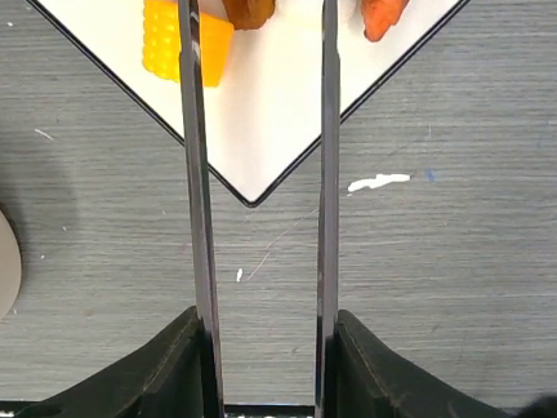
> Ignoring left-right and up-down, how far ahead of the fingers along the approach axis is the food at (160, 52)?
approx. 4.1 in
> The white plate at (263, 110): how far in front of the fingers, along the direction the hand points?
approx. 4.5 in
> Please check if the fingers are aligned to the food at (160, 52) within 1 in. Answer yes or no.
no
